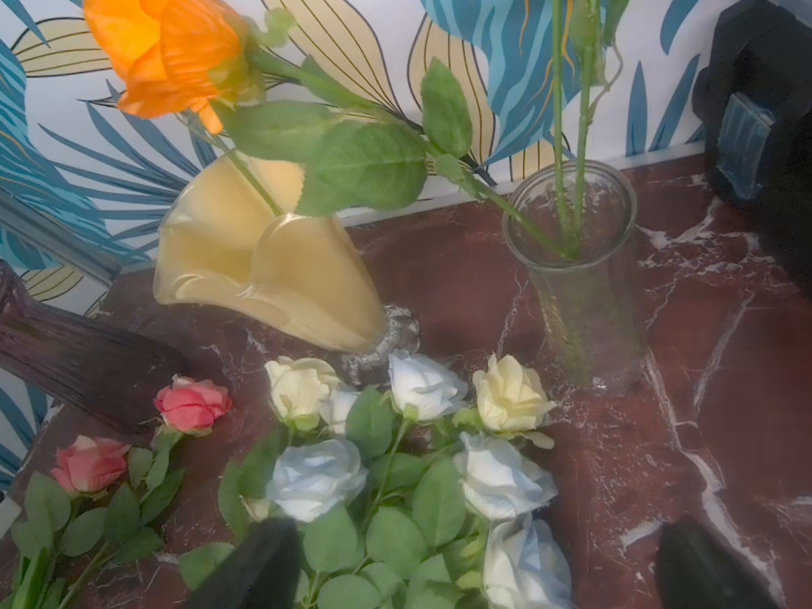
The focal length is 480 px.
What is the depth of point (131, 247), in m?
0.756
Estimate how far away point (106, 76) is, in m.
0.519
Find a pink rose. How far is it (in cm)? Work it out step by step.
Pixel: (191, 404)
Endpoints: (172, 382), (213, 422)
Apparent size = √((213 − 172)² + (422 − 382)²) = 57 px
Real size ≈ 5.9 cm
Distance = focal length × real size / apparent size = 480 × 5.9 / 57 = 49.7 cm
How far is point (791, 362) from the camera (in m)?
0.384
